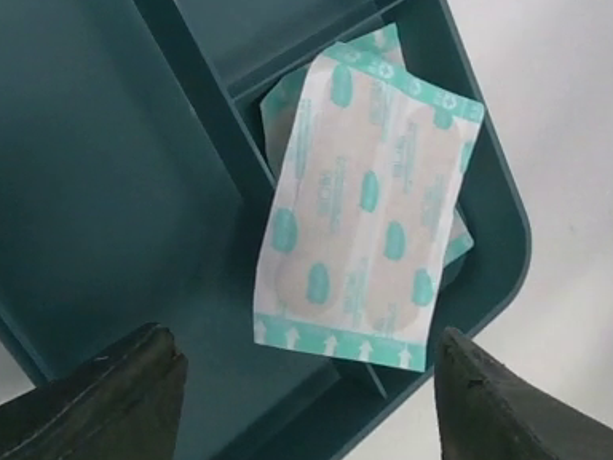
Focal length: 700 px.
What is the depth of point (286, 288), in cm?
19.3
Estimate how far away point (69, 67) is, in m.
0.181
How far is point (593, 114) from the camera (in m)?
0.294
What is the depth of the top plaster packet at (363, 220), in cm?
20.8
